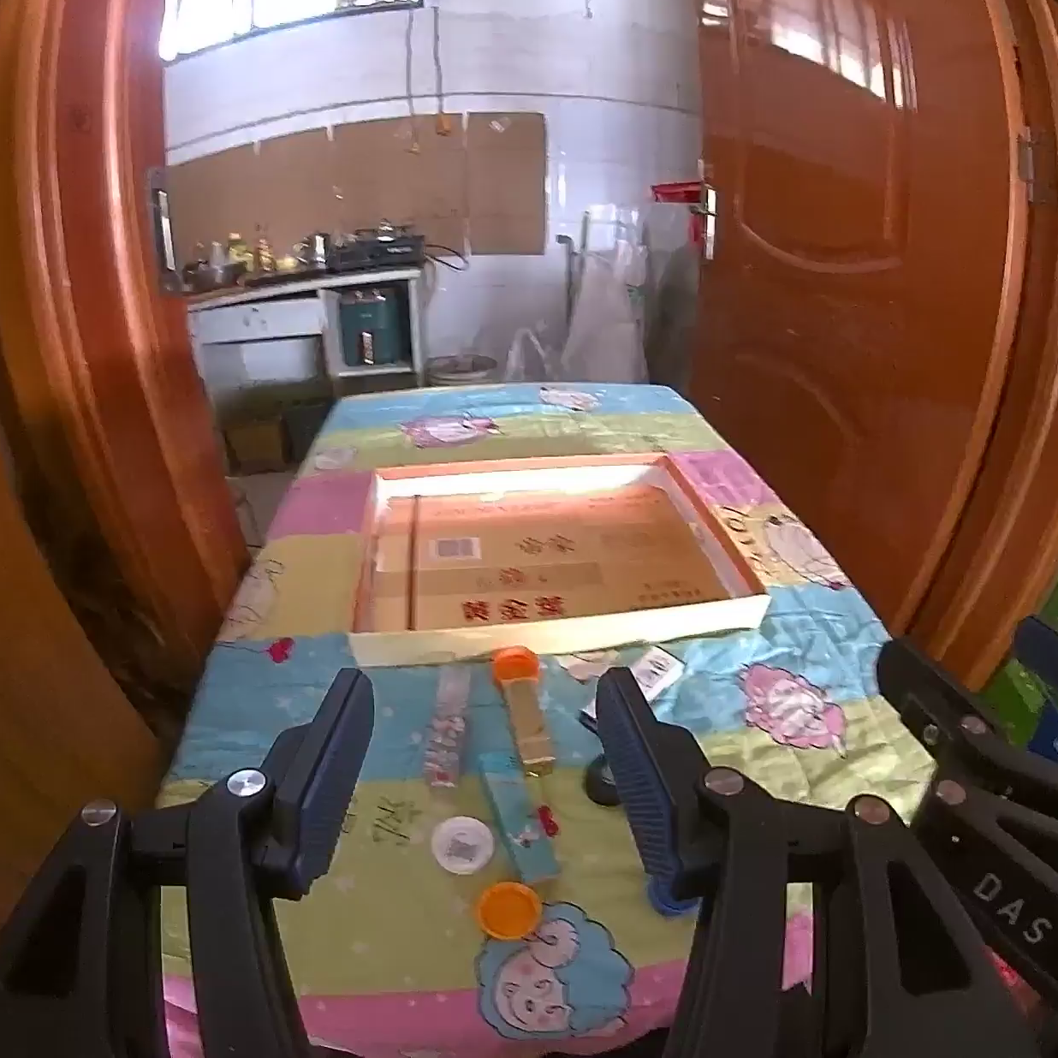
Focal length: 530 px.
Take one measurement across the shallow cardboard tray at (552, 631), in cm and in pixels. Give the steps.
Physical span ≈ 31.0 cm
Opposite edges: (361, 569), (735, 543)
Span in the image = √((735 - 361)² + (569 - 543)²) = 375 px
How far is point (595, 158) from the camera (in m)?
1.765
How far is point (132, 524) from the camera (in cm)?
28.5
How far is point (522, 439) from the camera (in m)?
0.640
